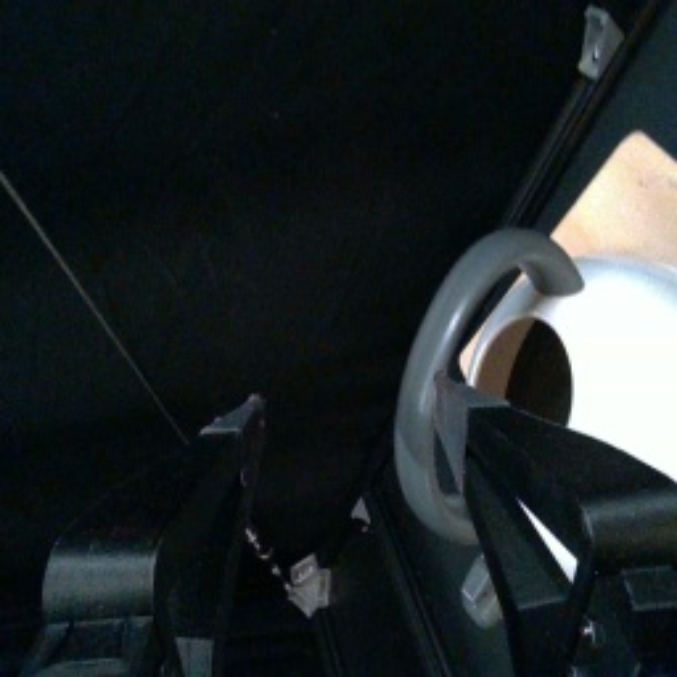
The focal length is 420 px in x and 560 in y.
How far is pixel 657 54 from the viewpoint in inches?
14.06

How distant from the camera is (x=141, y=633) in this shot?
0.068 meters

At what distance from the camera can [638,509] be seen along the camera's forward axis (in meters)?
0.072

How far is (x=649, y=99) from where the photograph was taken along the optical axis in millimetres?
356

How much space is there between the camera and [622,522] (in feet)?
0.235

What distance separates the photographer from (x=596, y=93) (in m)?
0.381

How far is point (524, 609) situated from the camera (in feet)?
0.327

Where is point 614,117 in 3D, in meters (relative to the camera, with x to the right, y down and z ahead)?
(0.252, -0.154, 0.376)

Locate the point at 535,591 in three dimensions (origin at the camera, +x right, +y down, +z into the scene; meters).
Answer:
(0.049, 0.047, 0.102)

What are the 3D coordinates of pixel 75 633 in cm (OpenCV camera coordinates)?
(-4.4, 3.7, 6.8)

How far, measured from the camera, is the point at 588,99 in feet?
1.257

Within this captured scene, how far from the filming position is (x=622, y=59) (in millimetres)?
370
